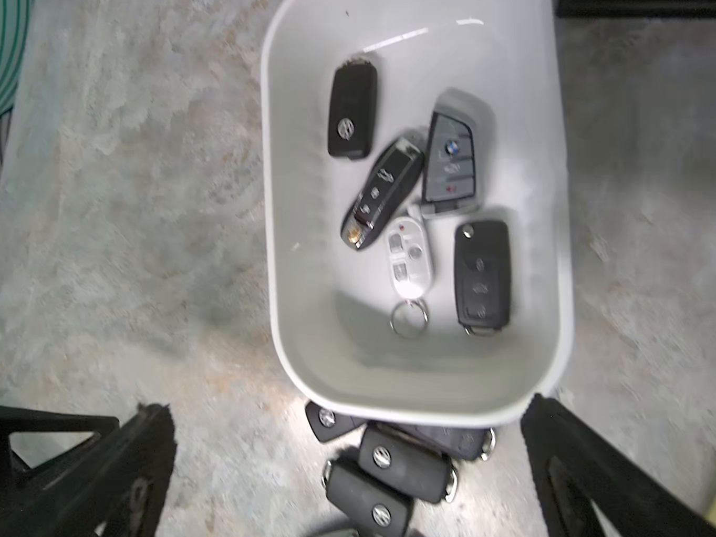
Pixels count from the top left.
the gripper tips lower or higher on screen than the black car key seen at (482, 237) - lower
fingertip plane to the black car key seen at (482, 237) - 139 mm
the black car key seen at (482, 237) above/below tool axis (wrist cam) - up 7 mm
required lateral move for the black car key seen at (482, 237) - right
